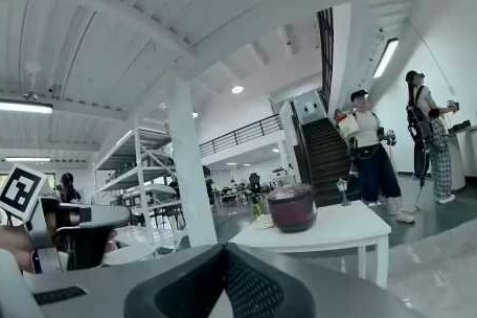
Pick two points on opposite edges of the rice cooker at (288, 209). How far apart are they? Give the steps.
Actual span ≈ 23.7 cm
Edges: (270, 212), (315, 205)
Span in the image = √((315 − 270)² + (212 − 205)²) = 46 px
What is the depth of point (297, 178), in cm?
300.2
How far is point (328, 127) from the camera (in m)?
5.193
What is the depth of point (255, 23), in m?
1.378
